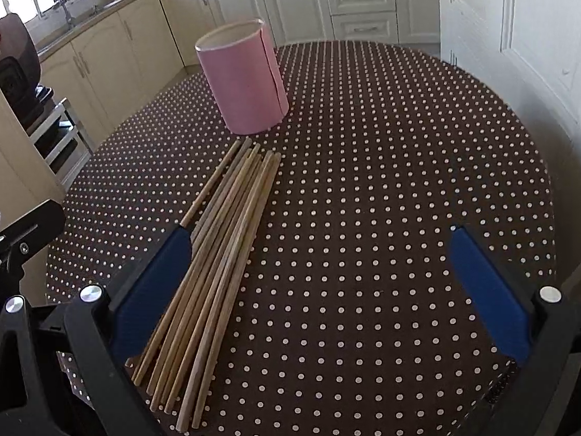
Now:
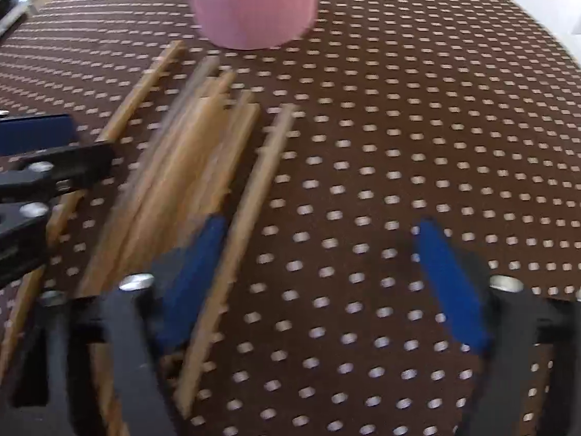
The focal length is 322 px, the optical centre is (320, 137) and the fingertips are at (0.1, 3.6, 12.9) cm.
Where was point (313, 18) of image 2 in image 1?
[289, 109]
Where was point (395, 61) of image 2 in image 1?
[356, 123]
